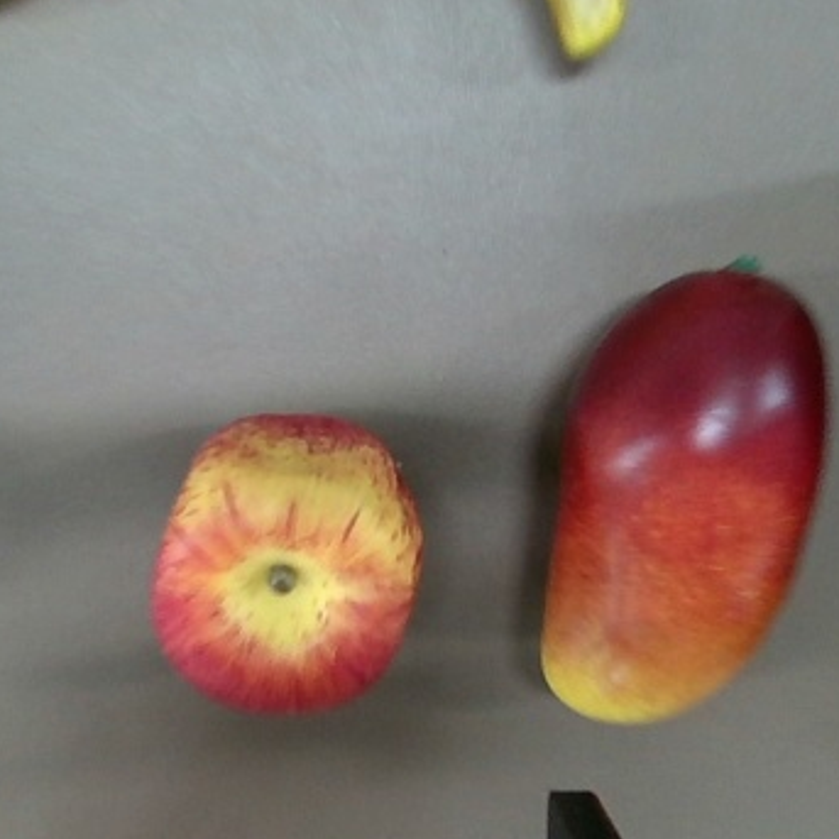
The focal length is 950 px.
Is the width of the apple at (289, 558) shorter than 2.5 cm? Nope
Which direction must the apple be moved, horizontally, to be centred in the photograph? Right
